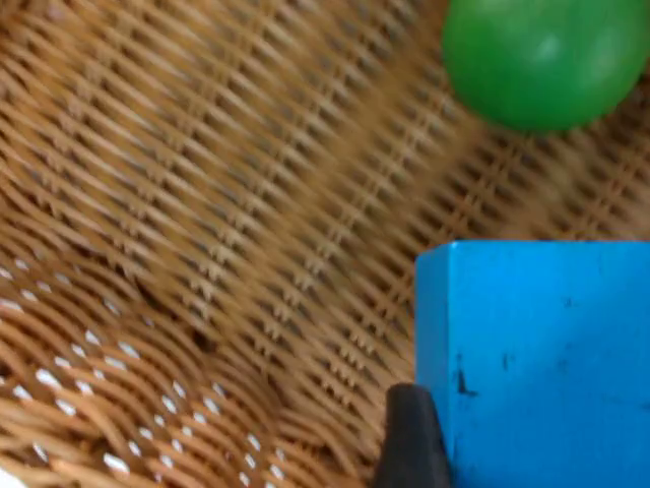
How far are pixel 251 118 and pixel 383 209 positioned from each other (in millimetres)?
51

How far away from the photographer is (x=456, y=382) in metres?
0.104

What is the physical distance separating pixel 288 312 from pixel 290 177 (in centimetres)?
4.3

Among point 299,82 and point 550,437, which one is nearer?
point 550,437

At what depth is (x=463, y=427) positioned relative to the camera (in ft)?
0.335

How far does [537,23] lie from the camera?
15.2 cm

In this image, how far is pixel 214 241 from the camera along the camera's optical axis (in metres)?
0.197

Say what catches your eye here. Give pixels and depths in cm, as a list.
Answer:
- blue block (538, 356): 10.4 cm
- woven basket floor (204, 235): 19.7 cm

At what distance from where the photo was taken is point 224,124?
196 millimetres

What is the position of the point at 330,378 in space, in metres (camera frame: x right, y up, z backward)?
(0.002, -0.037, -0.196)

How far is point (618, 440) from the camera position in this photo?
0.104 meters

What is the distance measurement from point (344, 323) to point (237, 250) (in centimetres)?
4.2

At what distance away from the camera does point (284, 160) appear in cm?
19.6

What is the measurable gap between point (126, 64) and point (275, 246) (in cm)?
7.4

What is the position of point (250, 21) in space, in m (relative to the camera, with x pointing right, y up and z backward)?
(-0.023, 0.075, -0.195)

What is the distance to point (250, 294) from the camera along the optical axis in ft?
0.646

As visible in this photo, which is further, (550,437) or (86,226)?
(86,226)
